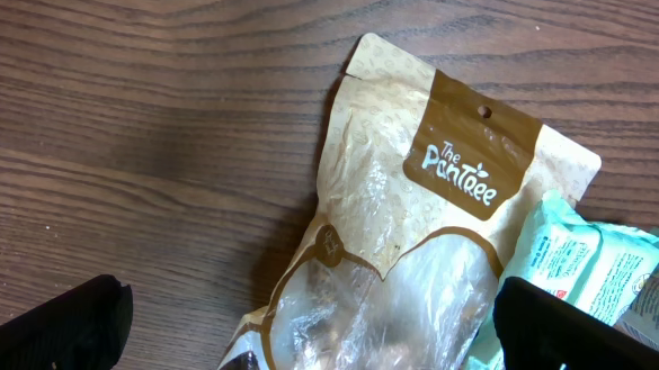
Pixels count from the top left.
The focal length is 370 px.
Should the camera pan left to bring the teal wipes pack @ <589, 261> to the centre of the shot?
No.
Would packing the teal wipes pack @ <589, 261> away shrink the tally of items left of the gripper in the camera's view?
No.
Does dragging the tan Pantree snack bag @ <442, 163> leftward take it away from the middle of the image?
No.
